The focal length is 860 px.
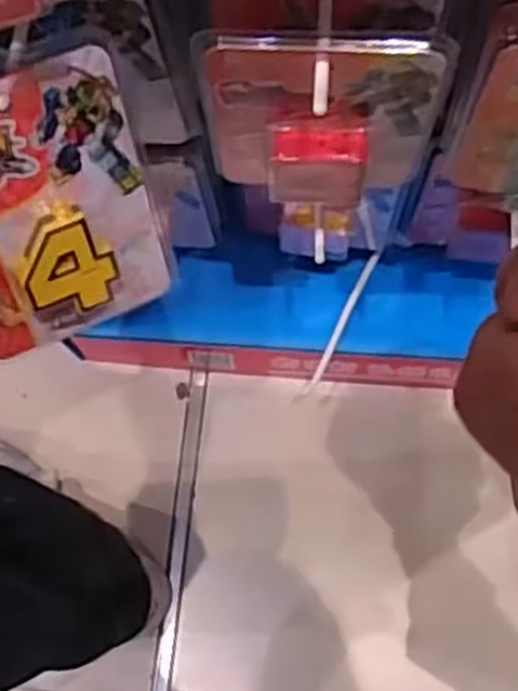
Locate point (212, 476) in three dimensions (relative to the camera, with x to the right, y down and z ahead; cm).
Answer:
(-4.2, 11.8, 76.6)

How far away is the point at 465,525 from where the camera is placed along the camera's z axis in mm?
737

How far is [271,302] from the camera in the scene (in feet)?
2.430

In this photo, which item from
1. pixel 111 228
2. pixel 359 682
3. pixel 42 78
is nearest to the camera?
pixel 42 78

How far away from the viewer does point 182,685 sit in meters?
0.715

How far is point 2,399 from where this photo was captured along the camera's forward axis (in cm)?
78.1

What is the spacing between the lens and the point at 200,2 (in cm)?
42.4

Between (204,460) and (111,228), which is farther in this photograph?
(204,460)

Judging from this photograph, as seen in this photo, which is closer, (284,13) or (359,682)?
(284,13)

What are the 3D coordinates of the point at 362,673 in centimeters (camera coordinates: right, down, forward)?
(8.9, 28.2, 72.3)

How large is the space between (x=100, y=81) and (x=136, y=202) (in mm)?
70

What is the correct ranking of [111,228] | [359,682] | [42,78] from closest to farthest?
[42,78], [111,228], [359,682]

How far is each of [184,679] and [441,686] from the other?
21.8cm

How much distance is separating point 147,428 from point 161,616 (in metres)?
0.168

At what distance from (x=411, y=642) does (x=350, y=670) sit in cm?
5.8

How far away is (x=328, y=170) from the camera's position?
0.479 metres

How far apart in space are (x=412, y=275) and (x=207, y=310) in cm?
17.8

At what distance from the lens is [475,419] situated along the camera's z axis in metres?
0.386

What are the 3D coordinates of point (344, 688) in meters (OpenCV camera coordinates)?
(0.073, 0.294, 0.719)

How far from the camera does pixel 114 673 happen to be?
71.7 cm

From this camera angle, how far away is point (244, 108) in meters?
0.445

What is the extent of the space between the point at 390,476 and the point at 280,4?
452 millimetres

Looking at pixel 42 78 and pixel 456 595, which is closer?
pixel 42 78
